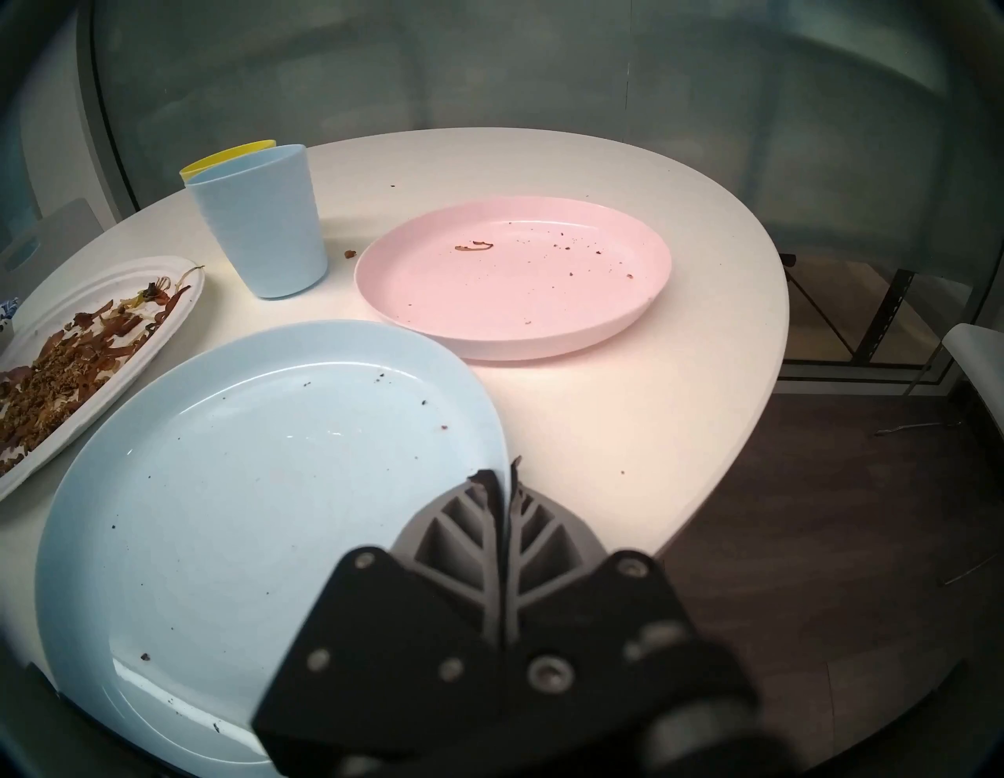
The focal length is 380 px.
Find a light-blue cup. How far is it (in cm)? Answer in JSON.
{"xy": [256, 198], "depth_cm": 19.3}
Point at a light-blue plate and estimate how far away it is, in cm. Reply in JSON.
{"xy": [204, 517], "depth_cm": 12.9}
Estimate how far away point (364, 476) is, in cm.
13.8
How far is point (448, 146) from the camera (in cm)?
56.2
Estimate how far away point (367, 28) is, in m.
0.64
